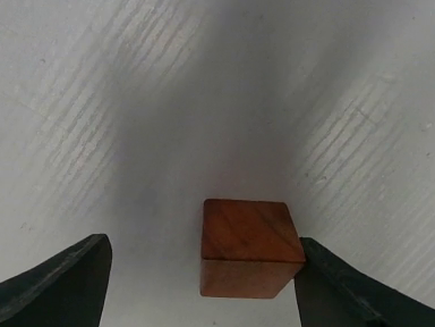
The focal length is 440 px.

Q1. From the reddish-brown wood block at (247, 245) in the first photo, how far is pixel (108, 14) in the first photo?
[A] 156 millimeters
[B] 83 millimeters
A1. B

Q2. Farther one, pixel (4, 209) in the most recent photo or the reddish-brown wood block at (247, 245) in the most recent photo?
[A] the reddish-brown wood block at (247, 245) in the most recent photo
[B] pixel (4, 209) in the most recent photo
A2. B

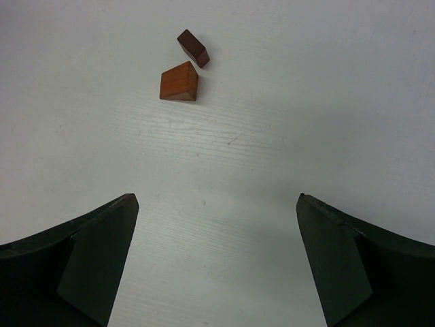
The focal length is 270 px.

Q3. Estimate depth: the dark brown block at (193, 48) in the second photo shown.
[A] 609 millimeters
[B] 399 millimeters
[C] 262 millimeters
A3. C

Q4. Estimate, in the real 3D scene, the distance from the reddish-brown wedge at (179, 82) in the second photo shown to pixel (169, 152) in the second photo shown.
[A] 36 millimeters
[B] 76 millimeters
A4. B

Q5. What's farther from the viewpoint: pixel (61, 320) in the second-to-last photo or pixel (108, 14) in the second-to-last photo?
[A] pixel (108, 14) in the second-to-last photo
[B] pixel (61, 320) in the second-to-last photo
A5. A

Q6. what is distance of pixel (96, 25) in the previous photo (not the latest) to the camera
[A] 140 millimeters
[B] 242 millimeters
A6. A

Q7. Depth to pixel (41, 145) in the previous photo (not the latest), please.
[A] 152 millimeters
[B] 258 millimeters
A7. A

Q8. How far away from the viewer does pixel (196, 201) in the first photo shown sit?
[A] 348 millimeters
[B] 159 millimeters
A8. B

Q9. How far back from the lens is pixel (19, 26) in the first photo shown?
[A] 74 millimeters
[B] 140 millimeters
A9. B

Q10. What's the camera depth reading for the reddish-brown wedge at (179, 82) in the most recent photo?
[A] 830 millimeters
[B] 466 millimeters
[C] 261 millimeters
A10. C

